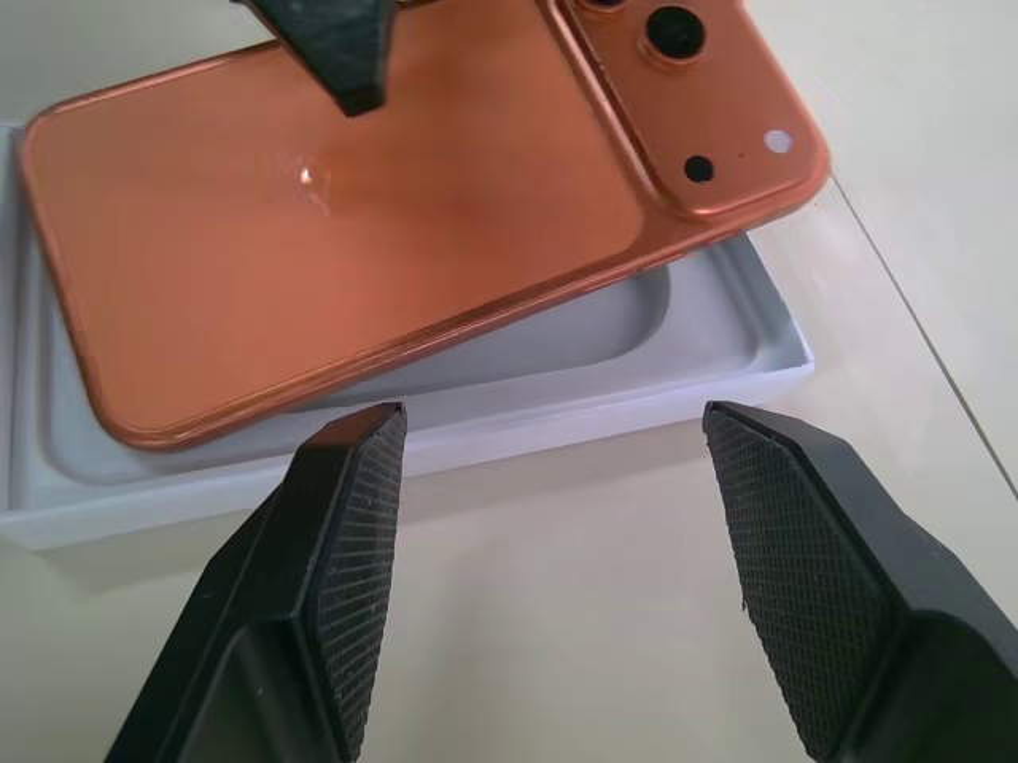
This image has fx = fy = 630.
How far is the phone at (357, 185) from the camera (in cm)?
14.0
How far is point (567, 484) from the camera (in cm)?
15.0
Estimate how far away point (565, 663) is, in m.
0.126
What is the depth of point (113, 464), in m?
0.131
